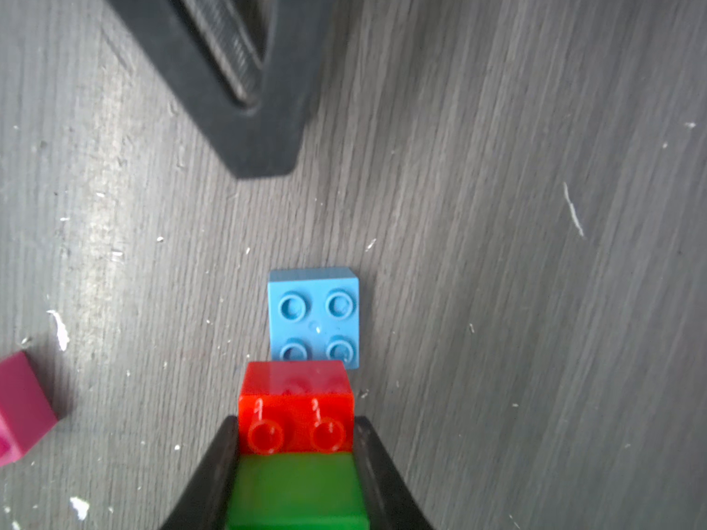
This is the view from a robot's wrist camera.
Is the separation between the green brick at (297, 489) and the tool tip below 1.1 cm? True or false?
False

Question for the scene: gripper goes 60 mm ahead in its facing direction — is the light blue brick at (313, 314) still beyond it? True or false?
False

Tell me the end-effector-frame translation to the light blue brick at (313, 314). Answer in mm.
Right: 1 mm, up: 22 mm, forward: 25 mm.

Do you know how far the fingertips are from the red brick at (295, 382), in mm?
18 mm.

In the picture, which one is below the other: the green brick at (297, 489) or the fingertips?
The green brick at (297, 489).

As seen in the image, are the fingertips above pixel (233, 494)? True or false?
True.

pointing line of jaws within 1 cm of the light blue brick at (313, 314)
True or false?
False

